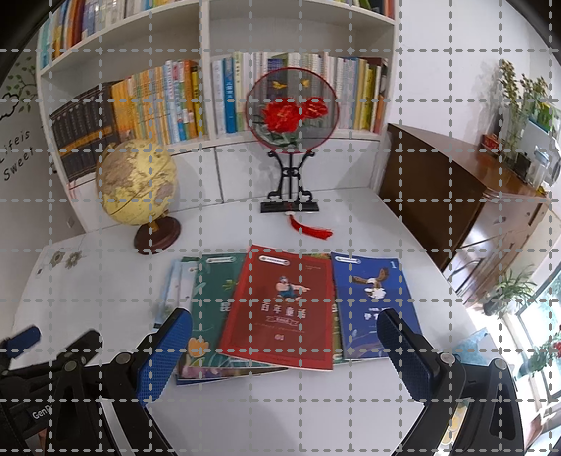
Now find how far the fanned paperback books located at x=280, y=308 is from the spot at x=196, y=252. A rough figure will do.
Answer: 24 cm
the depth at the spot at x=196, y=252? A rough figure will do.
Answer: 47 cm
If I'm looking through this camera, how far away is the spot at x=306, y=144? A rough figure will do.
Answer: 49 cm
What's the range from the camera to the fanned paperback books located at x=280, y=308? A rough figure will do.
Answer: 34 cm
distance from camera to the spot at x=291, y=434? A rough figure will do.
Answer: 20 cm
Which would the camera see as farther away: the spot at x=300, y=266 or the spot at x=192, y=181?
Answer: the spot at x=192, y=181
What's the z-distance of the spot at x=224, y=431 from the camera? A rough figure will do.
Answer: 20 cm
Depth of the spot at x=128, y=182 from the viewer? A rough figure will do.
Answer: 33 cm
